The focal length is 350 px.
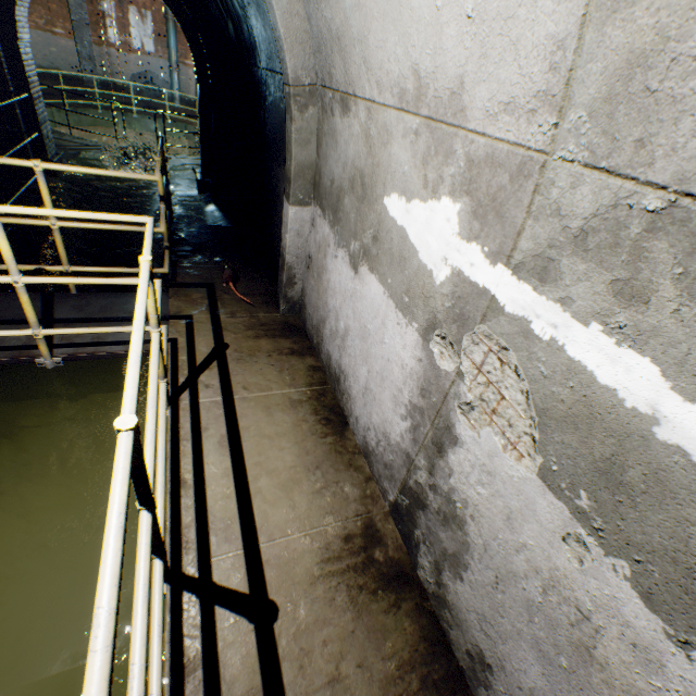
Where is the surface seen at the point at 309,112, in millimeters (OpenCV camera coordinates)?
(-328, -1999, 2955)

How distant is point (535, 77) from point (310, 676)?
8.56 feet

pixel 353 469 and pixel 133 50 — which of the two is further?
pixel 133 50

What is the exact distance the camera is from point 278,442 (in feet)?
8.91

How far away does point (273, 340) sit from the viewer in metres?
3.71

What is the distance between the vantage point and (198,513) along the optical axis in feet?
7.13

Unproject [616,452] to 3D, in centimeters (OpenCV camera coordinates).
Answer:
(81, 32, 105)

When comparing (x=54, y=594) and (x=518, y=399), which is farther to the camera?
(x=54, y=594)

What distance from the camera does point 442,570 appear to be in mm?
1931

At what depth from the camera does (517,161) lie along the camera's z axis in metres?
1.21

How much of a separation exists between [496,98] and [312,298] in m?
2.63

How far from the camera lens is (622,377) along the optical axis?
1008mm

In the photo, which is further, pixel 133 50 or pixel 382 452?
pixel 133 50

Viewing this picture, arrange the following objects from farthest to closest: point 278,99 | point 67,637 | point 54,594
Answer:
point 278,99 → point 54,594 → point 67,637

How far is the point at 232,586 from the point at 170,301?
3002 mm

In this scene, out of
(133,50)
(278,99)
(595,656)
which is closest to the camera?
(595,656)

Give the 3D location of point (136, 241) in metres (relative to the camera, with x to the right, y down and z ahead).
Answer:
(-4.20, -2.11, 6.91)

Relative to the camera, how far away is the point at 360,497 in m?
2.49

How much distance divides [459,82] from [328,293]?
2.03 meters

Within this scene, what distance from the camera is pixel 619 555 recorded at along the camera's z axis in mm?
1075

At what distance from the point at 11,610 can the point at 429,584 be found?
282 cm

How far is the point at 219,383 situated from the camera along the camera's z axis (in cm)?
307

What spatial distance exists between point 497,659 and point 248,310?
11.8 feet
